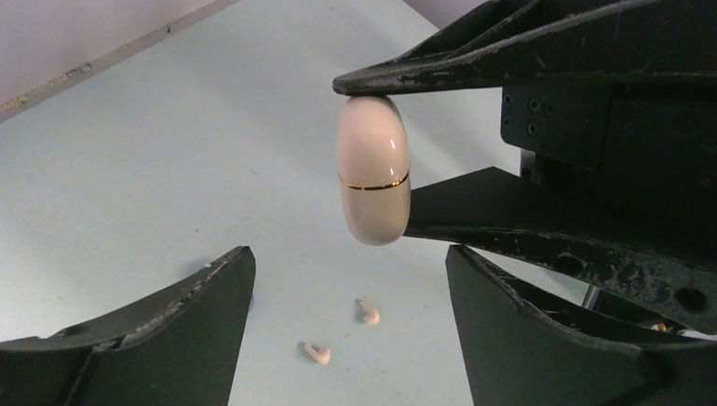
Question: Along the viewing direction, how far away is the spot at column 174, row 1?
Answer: Approximately 22.4 inches.

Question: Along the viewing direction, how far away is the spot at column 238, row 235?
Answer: Approximately 18.7 inches.

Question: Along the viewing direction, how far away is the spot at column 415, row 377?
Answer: Approximately 18.3 inches.

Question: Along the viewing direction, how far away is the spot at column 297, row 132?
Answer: Approximately 22.2 inches.

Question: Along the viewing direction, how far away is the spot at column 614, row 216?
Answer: Approximately 5.5 inches.

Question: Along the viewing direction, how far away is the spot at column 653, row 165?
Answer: Approximately 5.0 inches.

